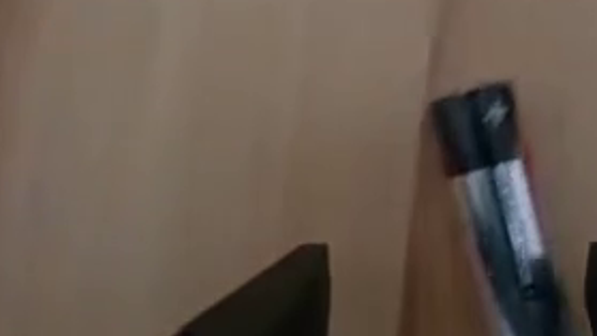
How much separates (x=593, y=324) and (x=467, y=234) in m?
0.03

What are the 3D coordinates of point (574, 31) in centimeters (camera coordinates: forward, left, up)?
(12.2, -5.1, 2.5)

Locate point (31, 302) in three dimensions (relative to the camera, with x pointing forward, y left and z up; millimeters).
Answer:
(125, 45, -23)

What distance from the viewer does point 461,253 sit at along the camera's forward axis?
12.1 cm

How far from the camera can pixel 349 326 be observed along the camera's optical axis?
121 millimetres

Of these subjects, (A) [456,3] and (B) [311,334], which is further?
(A) [456,3]

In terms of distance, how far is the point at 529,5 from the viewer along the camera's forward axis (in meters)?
0.12

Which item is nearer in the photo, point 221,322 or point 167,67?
point 221,322

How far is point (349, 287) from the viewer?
0.400ft

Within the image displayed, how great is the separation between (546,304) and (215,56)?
73 mm

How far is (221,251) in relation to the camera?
124 millimetres

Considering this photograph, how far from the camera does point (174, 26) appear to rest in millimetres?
127

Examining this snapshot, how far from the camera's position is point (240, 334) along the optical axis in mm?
75

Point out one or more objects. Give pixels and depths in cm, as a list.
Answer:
- single battery [508,238]: 11.8 cm

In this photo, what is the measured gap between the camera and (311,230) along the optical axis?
4.85 inches

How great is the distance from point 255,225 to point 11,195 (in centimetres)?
4.2

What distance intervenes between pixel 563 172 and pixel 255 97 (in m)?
0.06
